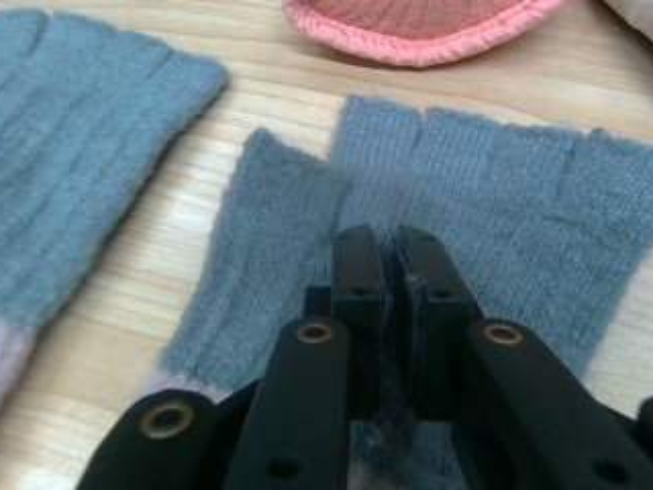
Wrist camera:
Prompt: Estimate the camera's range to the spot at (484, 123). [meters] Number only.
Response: 0.115

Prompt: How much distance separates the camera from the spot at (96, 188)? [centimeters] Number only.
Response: 12.8

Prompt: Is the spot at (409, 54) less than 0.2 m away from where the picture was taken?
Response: Yes.

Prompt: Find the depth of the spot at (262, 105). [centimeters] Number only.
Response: 15.2

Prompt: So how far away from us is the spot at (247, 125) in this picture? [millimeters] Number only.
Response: 149

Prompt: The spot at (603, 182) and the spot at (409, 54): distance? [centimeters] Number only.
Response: 7.9

